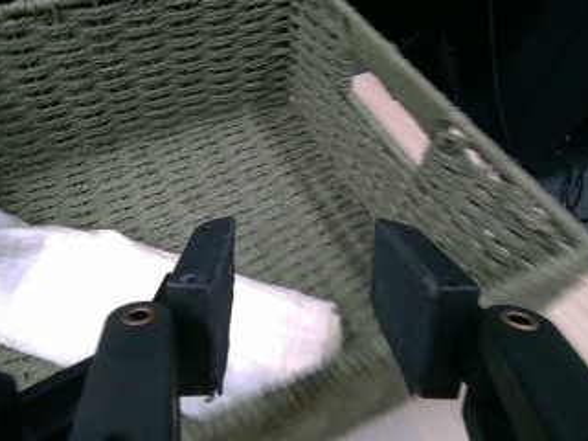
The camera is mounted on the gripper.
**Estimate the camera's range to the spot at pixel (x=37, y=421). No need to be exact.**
about 0.06 m

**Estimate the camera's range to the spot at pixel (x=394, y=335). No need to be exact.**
about 0.09 m

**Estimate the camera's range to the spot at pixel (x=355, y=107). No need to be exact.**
about 0.27 m

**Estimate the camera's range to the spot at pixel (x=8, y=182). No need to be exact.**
about 0.29 m

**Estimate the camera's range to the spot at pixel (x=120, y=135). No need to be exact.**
about 0.31 m

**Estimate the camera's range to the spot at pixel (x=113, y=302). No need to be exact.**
about 0.22 m

